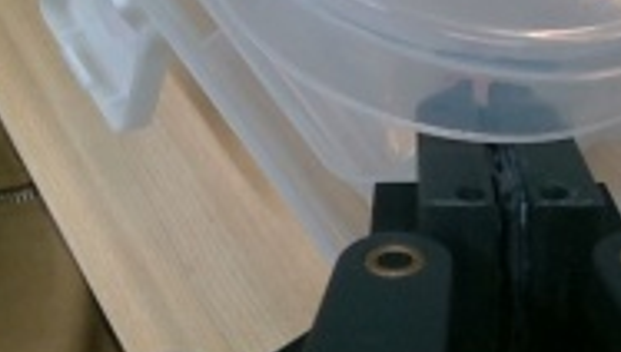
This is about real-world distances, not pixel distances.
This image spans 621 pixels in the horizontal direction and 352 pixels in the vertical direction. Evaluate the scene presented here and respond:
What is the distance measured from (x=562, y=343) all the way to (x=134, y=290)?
9.14 inches

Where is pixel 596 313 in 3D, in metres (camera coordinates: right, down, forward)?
(0.027, 0.013, 0.067)

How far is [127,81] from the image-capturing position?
23.2 centimetres

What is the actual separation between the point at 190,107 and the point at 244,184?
0.043 m

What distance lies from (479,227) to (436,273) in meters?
0.013

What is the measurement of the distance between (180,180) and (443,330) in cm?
24.5

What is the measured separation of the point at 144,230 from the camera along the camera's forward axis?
29.7cm

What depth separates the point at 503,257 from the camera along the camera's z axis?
81 millimetres

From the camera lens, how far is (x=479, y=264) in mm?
79

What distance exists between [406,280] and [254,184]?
22.2 centimetres

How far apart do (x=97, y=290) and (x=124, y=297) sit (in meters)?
0.012

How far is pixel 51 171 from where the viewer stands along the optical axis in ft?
1.047

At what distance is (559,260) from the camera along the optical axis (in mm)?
77

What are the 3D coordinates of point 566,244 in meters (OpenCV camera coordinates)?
(0.028, 0.007, 0.076)

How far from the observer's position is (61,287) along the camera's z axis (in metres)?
0.318

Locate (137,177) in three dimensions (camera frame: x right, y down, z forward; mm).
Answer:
(-67, 0, 305)

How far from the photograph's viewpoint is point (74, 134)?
32.1 centimetres

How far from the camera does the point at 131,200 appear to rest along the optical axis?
303 mm
